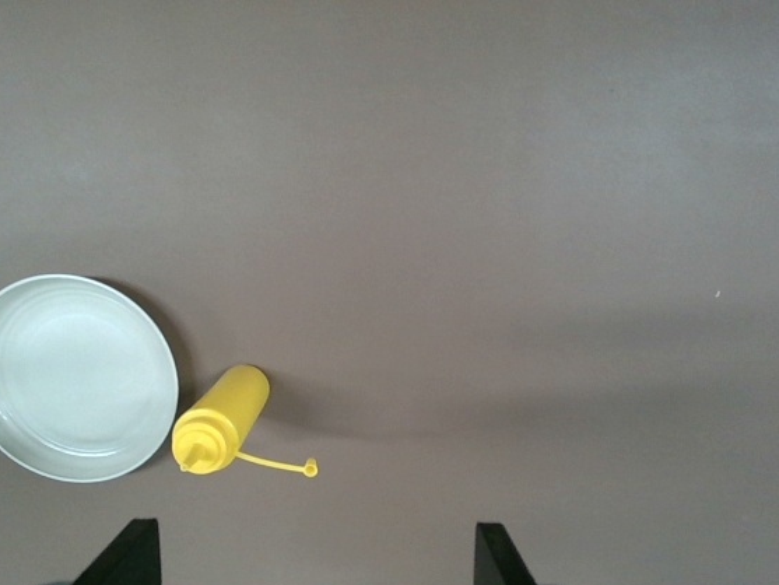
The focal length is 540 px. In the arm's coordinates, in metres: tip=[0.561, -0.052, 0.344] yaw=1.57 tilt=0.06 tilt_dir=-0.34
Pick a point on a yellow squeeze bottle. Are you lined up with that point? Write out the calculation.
Yellow squeeze bottle: pixel (211, 430)
Spot straight below the gripper: (349, 337)
Error right in the image ≈ -0.092 m
Error up in the image ≈ -0.038 m
Image right, in the arm's axes = (cos(yaw), sin(yaw)) = (cos(1.57), sin(1.57)) = (0.001, 1.000)
Image up, in the arm's axes = (-sin(yaw), cos(yaw)) = (-1.000, 0.001)
Move = error right · image right + error up · image up = -0.092 · (0.001, 1.000) + (-0.038) · (-1.000, 0.001) = (0.038, -0.092) m
Goal = tip + move = (0.561, -0.052) + (0.038, -0.092) = (0.599, -0.144) m
Distance to move = √(0.038² + (-0.092)²) = 0.100 m
Lined up (within 0.02 m)? 0.100 ≥ 0.02, so no
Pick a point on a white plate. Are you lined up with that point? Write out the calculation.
White plate: pixel (69, 371)
Spot straight below the gripper: (349, 337)
Error right in the image ≈ -0.266 m
Error up in the image ≈ -0.030 m
Image right, in the arm's axes = (cos(yaw), sin(yaw)) = (cos(1.57), sin(1.57)) = (0.001, 1.000)
Image up, in the arm's axes = (-sin(yaw), cos(yaw)) = (-1.000, 0.001)
Move = error right · image right + error up · image up = -0.266 · (0.001, 1.000) + (-0.030) · (-1.000, 0.001) = (0.030, -0.266) m
Goal = tip + move = (0.561, -0.052) + (0.030, -0.266) = (0.591, -0.318) m
Distance to move = √(0.030² + (-0.266)²) = 0.268 m
Lined up (within 0.02 m)? 0.268 ≥ 0.02, so no
